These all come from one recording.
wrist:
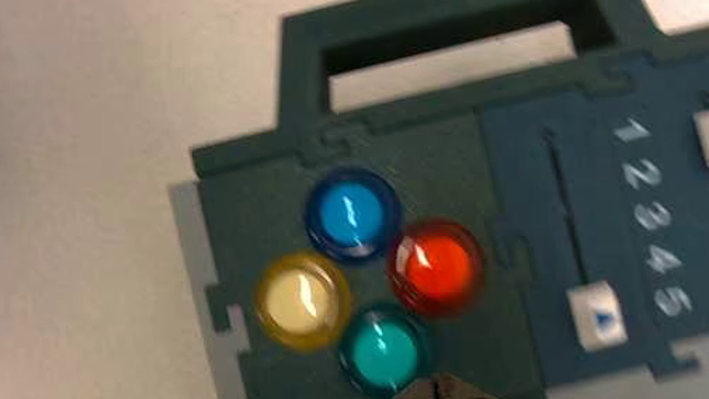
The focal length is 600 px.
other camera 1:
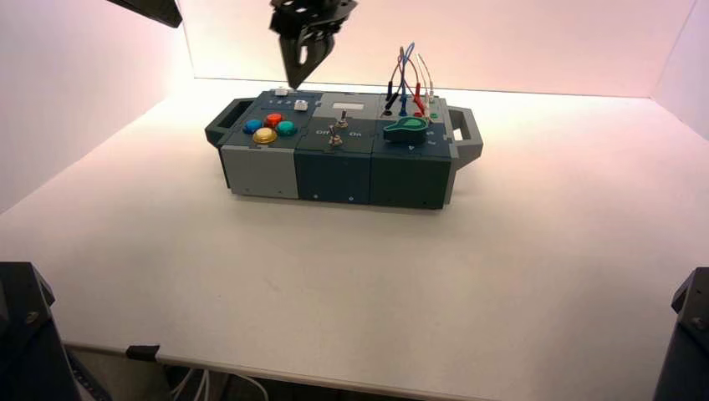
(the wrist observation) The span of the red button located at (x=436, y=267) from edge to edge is 3.0 centimeters.
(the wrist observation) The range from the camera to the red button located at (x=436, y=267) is 19.9 centimeters.
